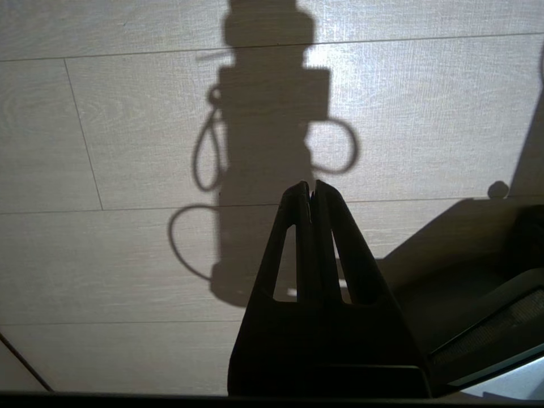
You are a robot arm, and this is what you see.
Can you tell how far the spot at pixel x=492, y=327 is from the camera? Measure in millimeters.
315 mm
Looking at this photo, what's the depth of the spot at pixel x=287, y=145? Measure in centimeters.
46.4 cm
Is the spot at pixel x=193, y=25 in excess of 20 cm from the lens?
Yes
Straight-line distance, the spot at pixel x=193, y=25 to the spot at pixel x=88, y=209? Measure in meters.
0.280 m
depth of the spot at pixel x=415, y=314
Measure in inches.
17.3 in
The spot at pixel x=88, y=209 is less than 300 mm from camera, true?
No
